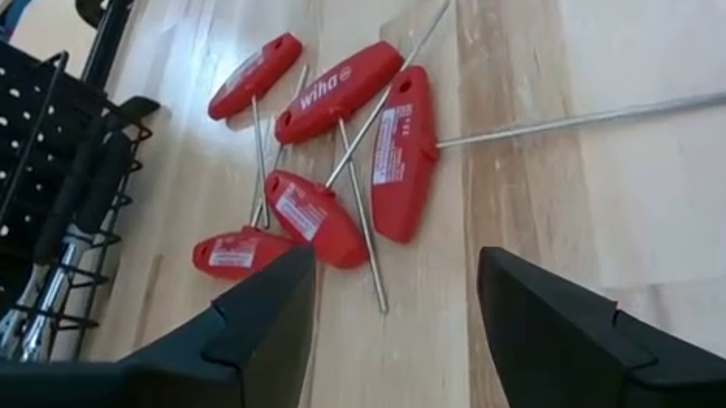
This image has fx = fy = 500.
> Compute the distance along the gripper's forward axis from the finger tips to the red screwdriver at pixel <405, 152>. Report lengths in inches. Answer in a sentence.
The gripper's remaining advance to be level with the red screwdriver at pixel <405, 152> is 3.7 in.
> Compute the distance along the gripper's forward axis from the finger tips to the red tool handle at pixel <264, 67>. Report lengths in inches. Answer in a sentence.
The gripper's remaining advance to be level with the red tool handle at pixel <264, 67> is 8.2 in.
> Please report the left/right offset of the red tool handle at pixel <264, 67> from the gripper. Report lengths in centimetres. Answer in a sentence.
The arm's lateral step to align the jaws with the red tool handle at pixel <264, 67> is 6.4 cm left.
